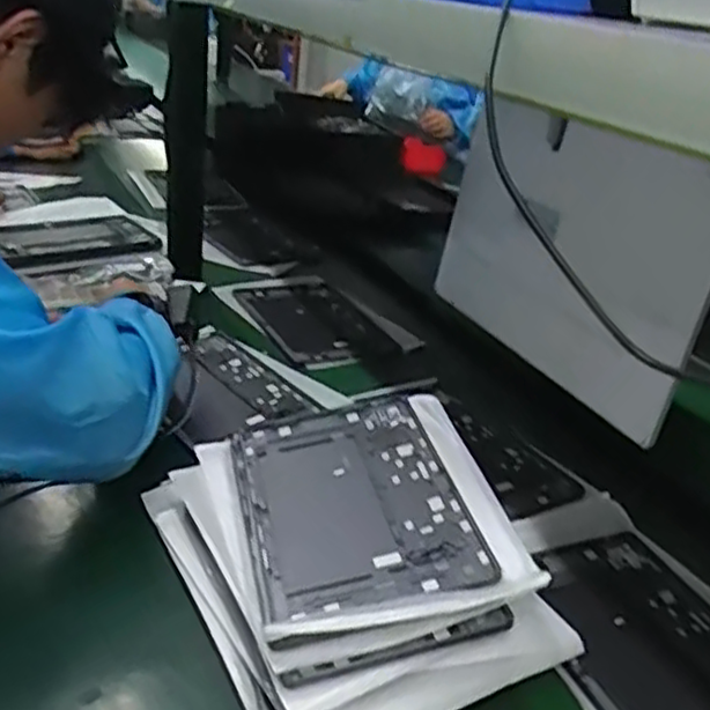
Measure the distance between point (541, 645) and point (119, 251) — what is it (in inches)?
35.10

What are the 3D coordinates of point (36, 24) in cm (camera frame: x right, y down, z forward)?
(-26.7, -27.7, 66.4)

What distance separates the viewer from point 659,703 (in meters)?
0.594

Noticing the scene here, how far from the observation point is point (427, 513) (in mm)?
643

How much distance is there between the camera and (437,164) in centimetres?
221.1

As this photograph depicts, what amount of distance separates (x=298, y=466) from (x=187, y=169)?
0.617 metres

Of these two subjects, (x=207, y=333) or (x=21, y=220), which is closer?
(x=207, y=333)

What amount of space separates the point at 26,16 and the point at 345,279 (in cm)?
78.1

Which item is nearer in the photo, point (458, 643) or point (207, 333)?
point (458, 643)

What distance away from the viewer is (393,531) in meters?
0.625

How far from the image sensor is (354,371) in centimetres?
102.8

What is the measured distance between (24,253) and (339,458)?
0.721m

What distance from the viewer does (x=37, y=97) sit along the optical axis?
2.455 feet

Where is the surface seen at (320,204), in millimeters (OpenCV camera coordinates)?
(-78, -348, 1819)

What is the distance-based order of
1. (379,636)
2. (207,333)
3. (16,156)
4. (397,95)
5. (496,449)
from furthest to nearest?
(397,95), (16,156), (207,333), (496,449), (379,636)

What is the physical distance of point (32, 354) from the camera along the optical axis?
0.591m

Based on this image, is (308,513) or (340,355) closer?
(308,513)

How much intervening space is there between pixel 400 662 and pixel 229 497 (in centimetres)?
21.2

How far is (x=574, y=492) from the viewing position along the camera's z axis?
82.9 centimetres

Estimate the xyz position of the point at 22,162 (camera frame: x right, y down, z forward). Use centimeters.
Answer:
(-65.7, -38.1, 157.2)

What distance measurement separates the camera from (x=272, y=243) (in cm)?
153.2

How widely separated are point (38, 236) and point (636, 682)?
108.2cm

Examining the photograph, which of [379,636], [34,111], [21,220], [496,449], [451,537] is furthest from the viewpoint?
[21,220]
